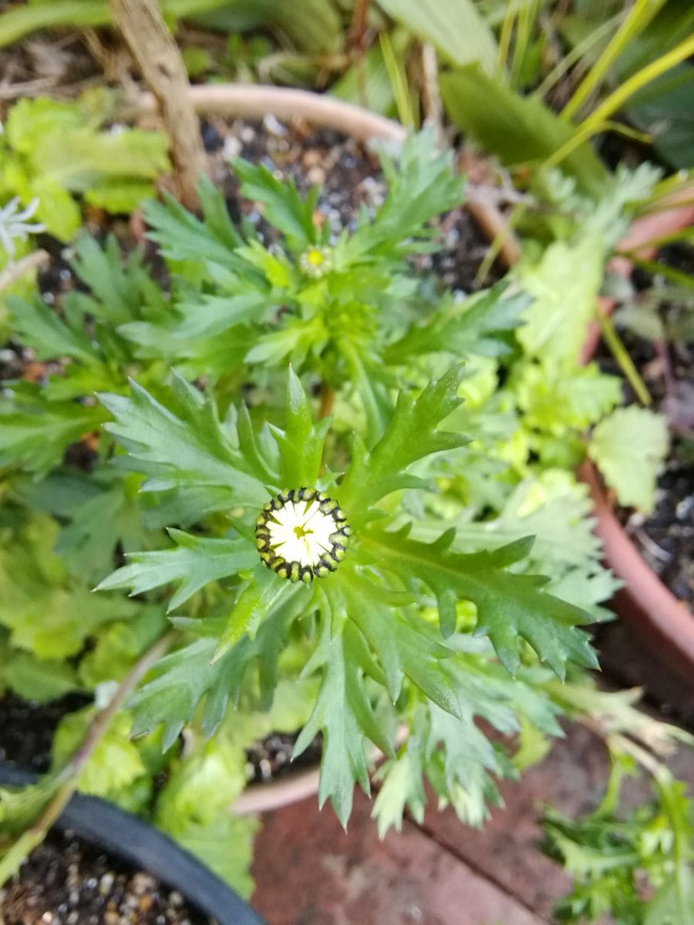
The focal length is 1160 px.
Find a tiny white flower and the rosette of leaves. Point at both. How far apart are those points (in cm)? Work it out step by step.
Tiny white flower: pixel (301, 535), depth ≈ 20.5 cm
Rosette of leaves: pixel (343, 610), depth ≈ 22.0 cm
Gap across the image ≈ 1.7 cm
Depth gap = 22.0 − 20.5 = 1.5 cm
Distance = √(gap across the image² + depth gap²) = √(1.7² + 1.5²) = 2.3 cm
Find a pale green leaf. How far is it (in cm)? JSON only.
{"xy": [631, 453], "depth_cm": 34.6}
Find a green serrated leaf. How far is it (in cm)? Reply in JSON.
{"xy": [496, 600], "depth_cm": 21.8}
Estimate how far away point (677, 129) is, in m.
0.383
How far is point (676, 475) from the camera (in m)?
0.376
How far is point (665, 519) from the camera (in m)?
0.371
